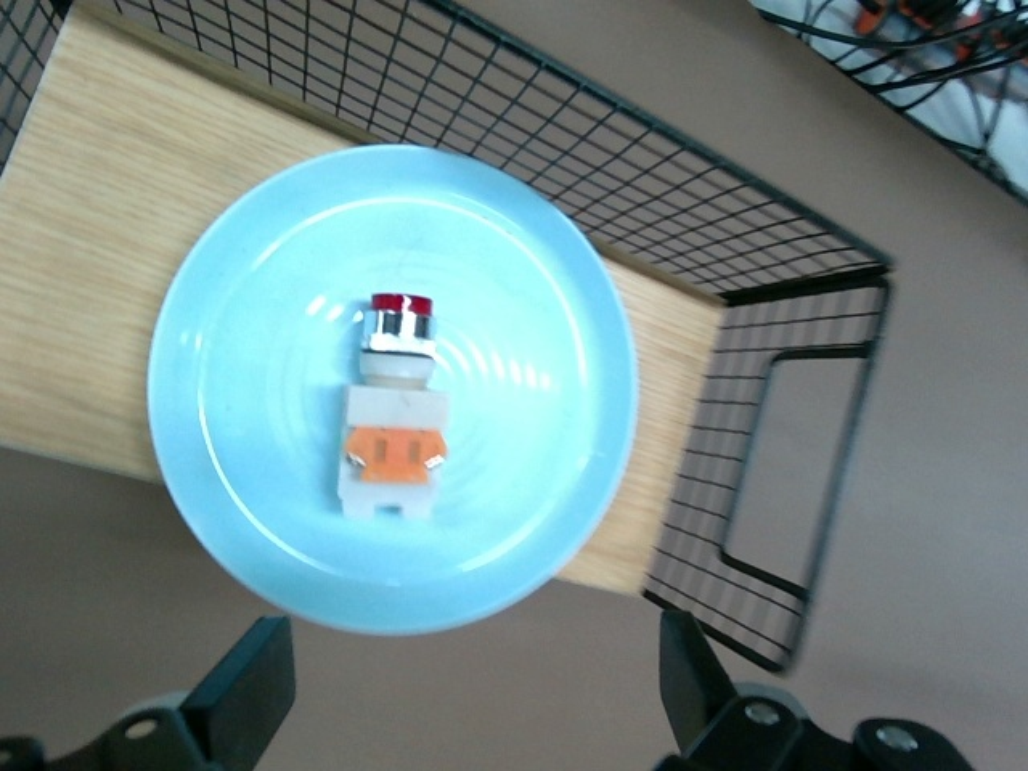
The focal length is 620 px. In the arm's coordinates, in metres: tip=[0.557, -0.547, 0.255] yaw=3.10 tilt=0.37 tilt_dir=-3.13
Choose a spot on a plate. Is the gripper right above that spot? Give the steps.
Plate: pixel (254, 346)
Where the gripper would land: (412, 536)
Gap right in the picture ≈ -0.055 m
Gap up in the picture ≈ 0.077 m
Picture right, in the arm's axes = (cos(yaw), sin(yaw)) = (cos(3.10), sin(3.10)) = (-0.999, 0.042)
Picture up, in the arm's axes = (-sin(yaw), cos(yaw)) = (-0.042, -0.999)
Move = gap right · picture right + gap up · picture up = -0.055 · (-0.999, 0.042) + 0.077 · (-0.042, -0.999) = (0.052, -0.079) m
New position = tip + move = (0.557, -0.547) + (0.052, -0.079) = (0.609, -0.626) m
Distance to move = √(0.052² + (-0.079)²) = 0.095 m
Lined up (within 0.02 m)? 0.095 ≥ 0.02, so no
